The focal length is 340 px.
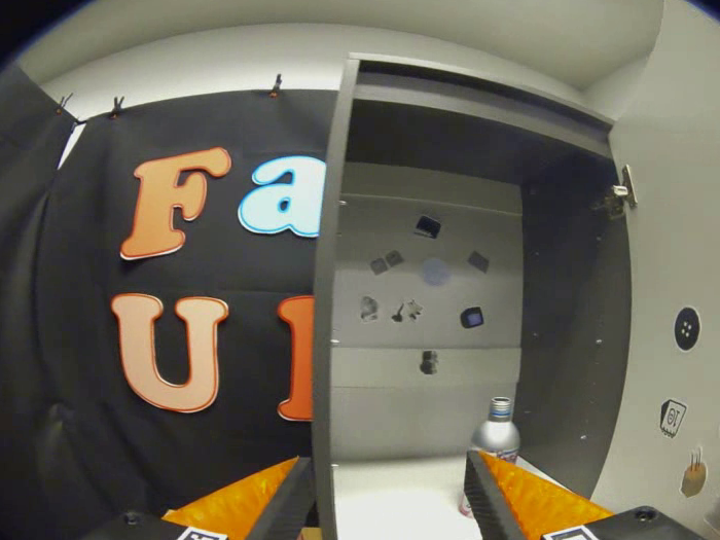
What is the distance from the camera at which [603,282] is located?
0.349 m

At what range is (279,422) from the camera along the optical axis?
615 mm

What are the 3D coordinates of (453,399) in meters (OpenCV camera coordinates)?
(0.156, 0.247, 0.496)

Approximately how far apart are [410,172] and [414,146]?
12.1cm

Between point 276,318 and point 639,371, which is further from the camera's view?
point 276,318

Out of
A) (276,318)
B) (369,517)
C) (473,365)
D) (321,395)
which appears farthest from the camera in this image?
(276,318)

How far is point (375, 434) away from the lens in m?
0.483

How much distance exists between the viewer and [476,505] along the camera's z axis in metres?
0.097

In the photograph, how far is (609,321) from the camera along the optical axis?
12.81 inches

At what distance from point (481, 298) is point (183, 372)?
25.36 inches

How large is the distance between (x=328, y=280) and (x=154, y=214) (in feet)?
2.213

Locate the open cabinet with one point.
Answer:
(334,348)

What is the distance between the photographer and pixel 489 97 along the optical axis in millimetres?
333

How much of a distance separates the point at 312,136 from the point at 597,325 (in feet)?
2.534

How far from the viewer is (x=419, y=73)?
1.059ft

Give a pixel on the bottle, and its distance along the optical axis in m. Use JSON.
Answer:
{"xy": [495, 440], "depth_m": 0.302}

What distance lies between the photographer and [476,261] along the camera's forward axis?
0.552m

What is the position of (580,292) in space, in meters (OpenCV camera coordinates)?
(0.315, 0.028, 0.392)
